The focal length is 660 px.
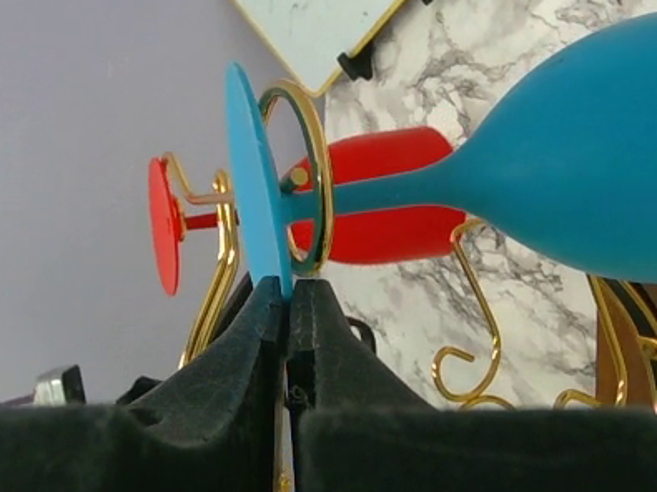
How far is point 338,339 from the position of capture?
0.105m

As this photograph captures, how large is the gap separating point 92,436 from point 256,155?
117mm

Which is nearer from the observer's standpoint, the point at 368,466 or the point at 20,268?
the point at 368,466

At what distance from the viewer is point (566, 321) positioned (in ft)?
1.495

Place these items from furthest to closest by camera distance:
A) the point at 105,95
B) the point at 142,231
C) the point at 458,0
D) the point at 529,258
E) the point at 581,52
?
the point at 142,231 > the point at 105,95 > the point at 458,0 > the point at 529,258 > the point at 581,52

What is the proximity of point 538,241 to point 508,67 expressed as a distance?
0.353m

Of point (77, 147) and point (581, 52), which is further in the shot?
point (77, 147)

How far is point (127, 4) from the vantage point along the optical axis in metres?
0.732

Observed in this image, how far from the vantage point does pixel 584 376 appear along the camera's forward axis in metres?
0.444

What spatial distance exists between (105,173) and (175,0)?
220 mm

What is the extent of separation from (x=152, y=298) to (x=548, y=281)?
52.1cm

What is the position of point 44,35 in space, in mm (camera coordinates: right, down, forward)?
(-316, -233, 708)

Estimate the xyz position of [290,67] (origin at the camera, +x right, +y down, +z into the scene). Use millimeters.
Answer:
(-45, -209, 755)

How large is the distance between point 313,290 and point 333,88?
67.8cm

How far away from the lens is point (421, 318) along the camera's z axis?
2.074ft

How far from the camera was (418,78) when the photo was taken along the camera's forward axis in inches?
23.87

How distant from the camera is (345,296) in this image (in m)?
0.794

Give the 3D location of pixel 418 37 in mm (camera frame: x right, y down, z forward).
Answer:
(84, -195, 601)

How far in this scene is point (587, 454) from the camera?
34 mm

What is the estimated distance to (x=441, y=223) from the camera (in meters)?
0.368

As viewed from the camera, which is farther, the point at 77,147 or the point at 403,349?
the point at 77,147

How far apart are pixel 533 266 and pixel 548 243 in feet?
1.069

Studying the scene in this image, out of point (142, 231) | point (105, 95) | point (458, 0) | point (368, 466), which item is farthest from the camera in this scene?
point (142, 231)
